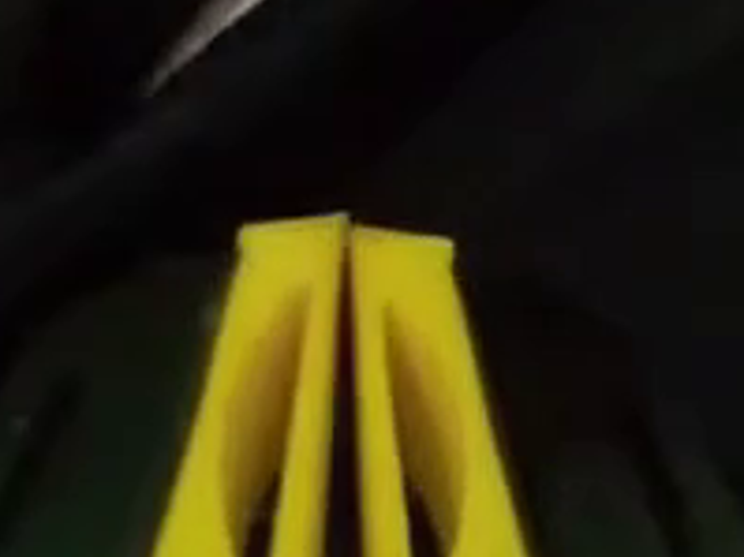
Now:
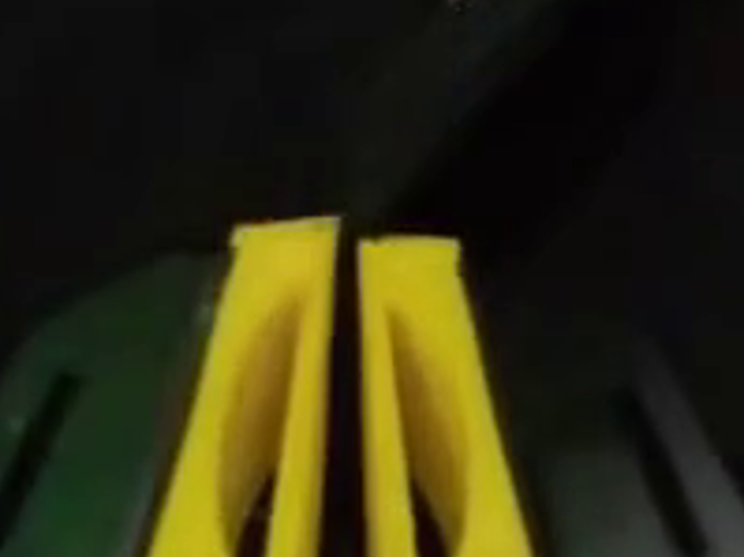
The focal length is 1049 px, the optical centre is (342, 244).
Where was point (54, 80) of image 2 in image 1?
out of view
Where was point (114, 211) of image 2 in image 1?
out of view
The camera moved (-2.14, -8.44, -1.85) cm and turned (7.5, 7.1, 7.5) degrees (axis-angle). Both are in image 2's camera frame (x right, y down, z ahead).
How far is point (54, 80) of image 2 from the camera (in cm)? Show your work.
In image 1: out of view, so can't triangulate
Estimated depth ≈ 24.5 cm
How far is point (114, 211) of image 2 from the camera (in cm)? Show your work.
In image 1: out of view, so can't triangulate
Estimated depth ≈ 23.4 cm
